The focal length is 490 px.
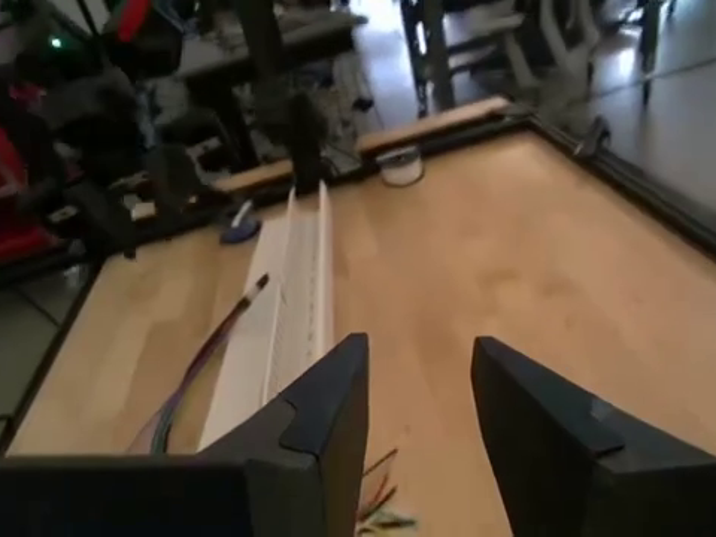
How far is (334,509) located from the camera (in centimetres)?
6.8

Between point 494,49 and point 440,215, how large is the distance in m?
2.006

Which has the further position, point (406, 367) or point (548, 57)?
point (548, 57)

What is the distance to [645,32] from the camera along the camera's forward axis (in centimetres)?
259.5

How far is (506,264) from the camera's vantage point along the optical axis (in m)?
0.528

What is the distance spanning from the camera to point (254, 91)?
71.5 centimetres

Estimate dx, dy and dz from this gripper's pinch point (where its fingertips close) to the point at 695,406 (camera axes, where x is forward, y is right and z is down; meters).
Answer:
(0.238, 0.236, 0.084)

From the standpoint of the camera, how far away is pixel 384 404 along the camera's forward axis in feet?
1.380

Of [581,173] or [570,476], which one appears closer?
[570,476]

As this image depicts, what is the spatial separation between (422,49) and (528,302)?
254.4 centimetres

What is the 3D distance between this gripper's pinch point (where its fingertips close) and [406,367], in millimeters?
349

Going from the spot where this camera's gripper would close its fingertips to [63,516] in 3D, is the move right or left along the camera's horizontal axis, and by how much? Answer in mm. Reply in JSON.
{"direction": "left", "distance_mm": 38}

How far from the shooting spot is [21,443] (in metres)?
0.497

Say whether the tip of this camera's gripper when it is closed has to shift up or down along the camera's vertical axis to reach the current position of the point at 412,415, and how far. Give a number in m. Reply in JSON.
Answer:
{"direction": "down", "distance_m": 0.104}

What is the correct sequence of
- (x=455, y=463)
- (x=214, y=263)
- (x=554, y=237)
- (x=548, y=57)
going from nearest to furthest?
(x=455, y=463) < (x=554, y=237) < (x=214, y=263) < (x=548, y=57)

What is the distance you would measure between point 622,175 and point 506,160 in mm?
179

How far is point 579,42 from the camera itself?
2112mm

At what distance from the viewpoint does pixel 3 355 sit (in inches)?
79.13

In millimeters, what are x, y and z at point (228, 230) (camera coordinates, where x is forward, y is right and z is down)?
(720, -189, -56)

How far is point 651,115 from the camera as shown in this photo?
97.94 inches

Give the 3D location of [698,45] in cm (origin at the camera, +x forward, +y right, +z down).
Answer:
(305.7, 223.1, -146.0)

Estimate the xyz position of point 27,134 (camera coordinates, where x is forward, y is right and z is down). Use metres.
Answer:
(0.680, -0.454, -0.184)

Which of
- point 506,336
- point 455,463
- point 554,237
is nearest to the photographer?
point 455,463

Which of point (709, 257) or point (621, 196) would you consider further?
point (621, 196)

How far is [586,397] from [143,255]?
785 millimetres

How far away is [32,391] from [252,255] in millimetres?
300

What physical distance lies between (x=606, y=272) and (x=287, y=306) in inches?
13.69
